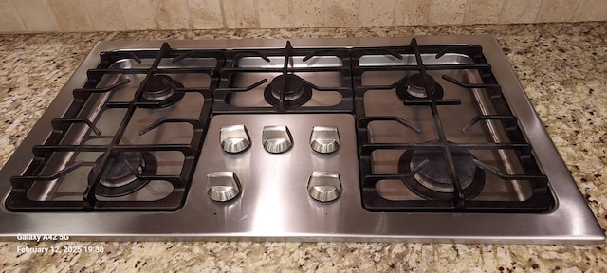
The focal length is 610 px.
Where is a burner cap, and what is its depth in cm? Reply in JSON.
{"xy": [439, 173], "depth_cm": 101.3}
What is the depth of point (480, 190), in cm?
100.9
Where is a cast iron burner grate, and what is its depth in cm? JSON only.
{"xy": [113, 151], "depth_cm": 104.2}
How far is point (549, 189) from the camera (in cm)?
98.7
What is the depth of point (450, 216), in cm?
95.5
